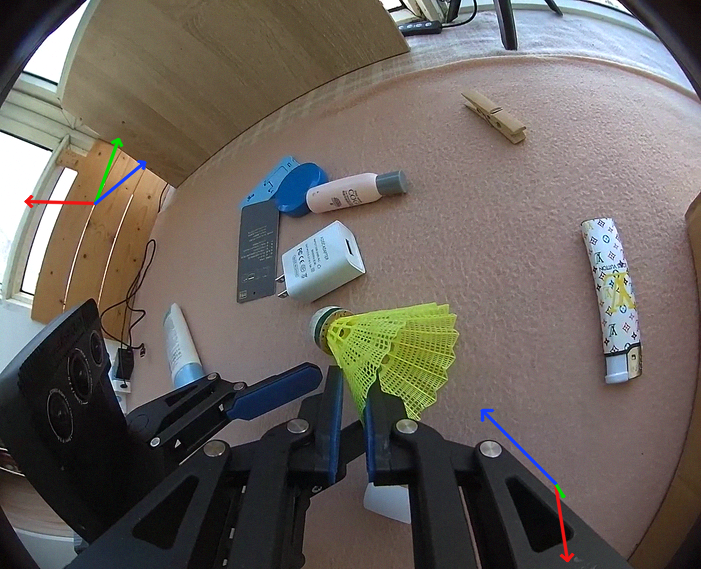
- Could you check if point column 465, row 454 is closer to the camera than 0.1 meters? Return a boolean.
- True
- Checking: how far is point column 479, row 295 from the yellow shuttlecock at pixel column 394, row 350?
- 0.049 meters.
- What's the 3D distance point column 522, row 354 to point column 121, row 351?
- 0.574 meters.
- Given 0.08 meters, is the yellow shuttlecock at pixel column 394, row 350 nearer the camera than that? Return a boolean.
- False
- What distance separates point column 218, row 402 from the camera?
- 0.119 meters.
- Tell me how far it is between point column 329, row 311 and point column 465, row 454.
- 0.098 meters.
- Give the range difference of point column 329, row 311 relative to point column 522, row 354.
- 0.040 meters.
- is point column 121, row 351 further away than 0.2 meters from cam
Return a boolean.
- True
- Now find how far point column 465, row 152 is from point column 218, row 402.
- 0.200 meters.
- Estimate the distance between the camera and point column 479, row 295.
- 0.121 meters.
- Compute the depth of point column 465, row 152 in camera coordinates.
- 0.138 meters.
